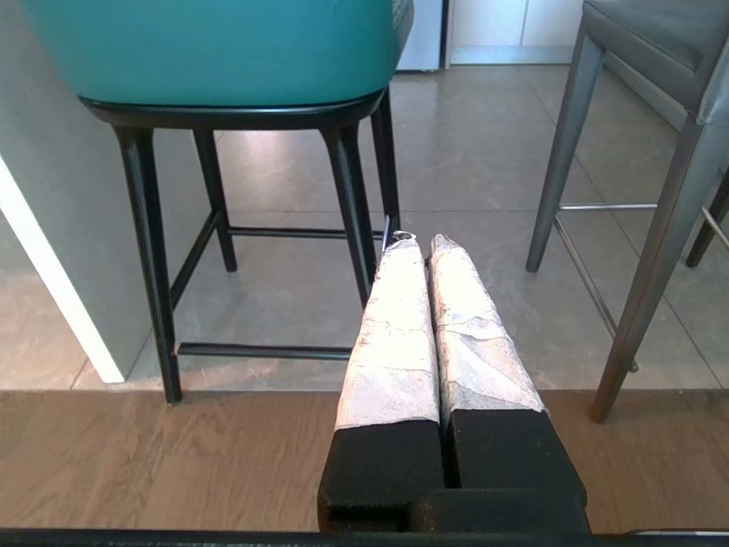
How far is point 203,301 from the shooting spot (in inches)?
44.44

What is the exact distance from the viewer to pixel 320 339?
103.7 cm

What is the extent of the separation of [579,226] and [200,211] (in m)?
1.020

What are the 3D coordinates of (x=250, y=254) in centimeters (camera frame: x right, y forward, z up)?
(-28.9, 127.1, 4.9)

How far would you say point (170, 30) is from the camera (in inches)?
18.90

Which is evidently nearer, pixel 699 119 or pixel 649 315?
pixel 699 119

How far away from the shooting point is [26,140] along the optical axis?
27.79 inches

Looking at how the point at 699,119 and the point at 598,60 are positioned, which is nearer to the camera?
the point at 699,119

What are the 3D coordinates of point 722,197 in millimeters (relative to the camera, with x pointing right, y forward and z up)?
(782, 1044, 165)

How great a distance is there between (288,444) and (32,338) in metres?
0.637

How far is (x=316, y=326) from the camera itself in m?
1.065

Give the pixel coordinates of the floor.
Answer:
(486, 174)

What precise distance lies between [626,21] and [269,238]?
92.1 centimetres

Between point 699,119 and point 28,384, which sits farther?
point 28,384

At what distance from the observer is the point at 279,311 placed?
3.624 feet

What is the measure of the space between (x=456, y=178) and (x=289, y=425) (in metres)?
0.967

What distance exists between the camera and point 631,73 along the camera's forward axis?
2026 mm

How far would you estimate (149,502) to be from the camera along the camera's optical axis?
784mm
